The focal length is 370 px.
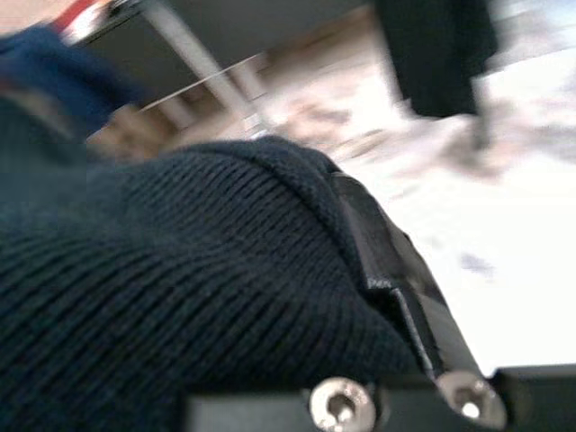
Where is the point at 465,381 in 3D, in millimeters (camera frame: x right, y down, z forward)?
(31, 30, 64)

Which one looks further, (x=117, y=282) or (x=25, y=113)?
(x=25, y=113)

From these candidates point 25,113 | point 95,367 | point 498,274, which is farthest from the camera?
point 498,274

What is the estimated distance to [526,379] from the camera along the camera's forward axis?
60mm

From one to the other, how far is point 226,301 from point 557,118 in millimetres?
1240

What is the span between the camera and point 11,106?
0.443 feet

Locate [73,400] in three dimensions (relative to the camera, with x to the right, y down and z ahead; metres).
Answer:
(-0.038, 0.033, 0.063)

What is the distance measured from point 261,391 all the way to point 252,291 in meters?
0.021

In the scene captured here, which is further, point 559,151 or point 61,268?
point 559,151

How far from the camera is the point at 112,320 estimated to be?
0.068 metres

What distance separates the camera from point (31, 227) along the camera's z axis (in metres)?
0.076

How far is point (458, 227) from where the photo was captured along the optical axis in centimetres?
92.1

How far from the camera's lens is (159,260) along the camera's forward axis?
7.7 cm

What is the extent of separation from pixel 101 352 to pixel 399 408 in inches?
2.06

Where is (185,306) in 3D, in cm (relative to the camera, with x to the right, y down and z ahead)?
(-2.1, 1.9, 7.3)

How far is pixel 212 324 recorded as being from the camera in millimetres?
72

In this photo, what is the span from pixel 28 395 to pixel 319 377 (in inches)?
2.04

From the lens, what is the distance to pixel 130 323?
0.226ft

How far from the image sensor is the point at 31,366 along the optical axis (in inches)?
2.45

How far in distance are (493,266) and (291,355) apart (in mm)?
871

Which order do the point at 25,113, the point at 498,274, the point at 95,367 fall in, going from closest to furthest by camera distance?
the point at 95,367 → the point at 25,113 → the point at 498,274

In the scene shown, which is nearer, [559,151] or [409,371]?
[409,371]
